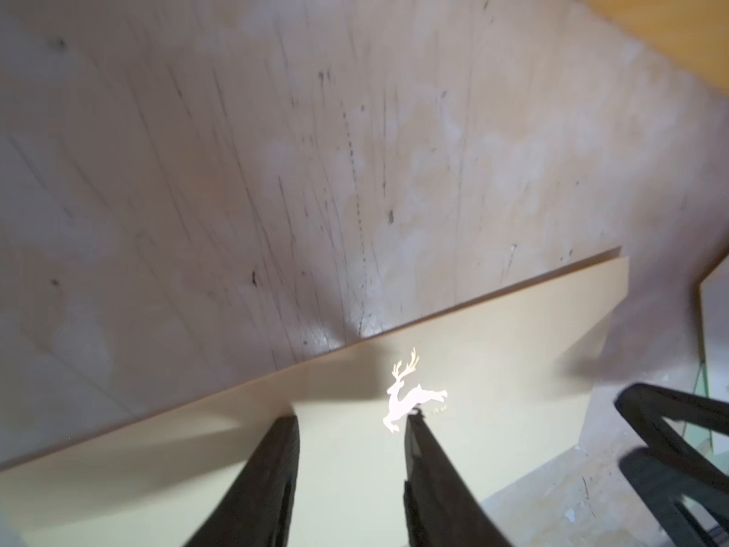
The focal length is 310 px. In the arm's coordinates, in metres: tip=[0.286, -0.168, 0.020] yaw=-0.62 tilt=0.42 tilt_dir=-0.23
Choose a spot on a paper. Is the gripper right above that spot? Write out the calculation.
Paper: at (470, 361)
Spot straight below the gripper: (332, 412)
Error right in the image ≈ 0.059 m
Error up in the image ≈ 0.005 m
Image right, in the arm's axes = (cos(yaw), sin(yaw)) = (cos(-0.62), sin(-0.62)) = (0.814, -0.581)
Image up, in the arm's axes = (-sin(yaw), cos(yaw)) = (0.581, 0.814)
Move = error right × image right + error up × image up = 0.059 × (0.814, -0.581) + 0.005 × (0.581, 0.814) = (0.051, -0.030) m
New position = tip + move = (0.286, -0.168) + (0.051, -0.030) = (0.337, -0.198) m
Distance to move = √(0.051² + (-0.030)²) = 0.059 m
Lined up (within 0.02 m)? 0.059 ≥ 0.02, so no
